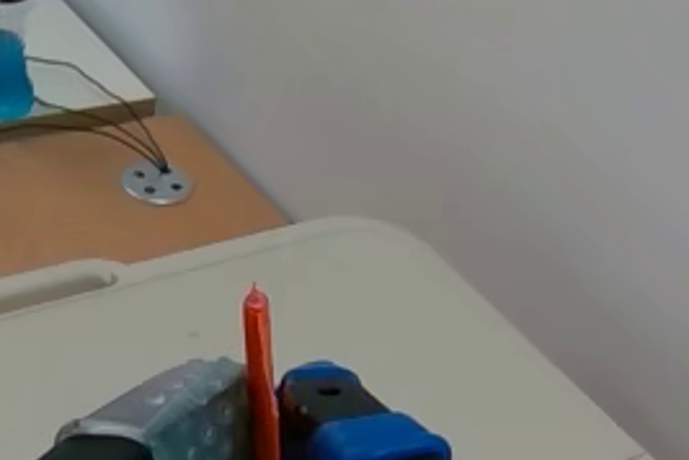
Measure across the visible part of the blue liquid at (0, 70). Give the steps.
Real size ≈ 9.0 cm
Endpoints: (0, 32), (0, 120)
Size in pixels = 120 − 32 = 88 px
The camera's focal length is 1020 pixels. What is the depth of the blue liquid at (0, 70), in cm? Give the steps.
Distance from the camera = focal length × real size ÷ size in pixels = 1020 × 9.0 ÷ 88 = 104.3 cm
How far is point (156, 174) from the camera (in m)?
1.088
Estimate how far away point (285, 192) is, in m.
1.071
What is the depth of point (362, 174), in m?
0.966
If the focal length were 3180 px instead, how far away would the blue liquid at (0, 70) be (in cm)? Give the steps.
Distance from the camera = focal length × real size ÷ size in pixels = 3180 × 9.0 ÷ 88 = 325.2 cm
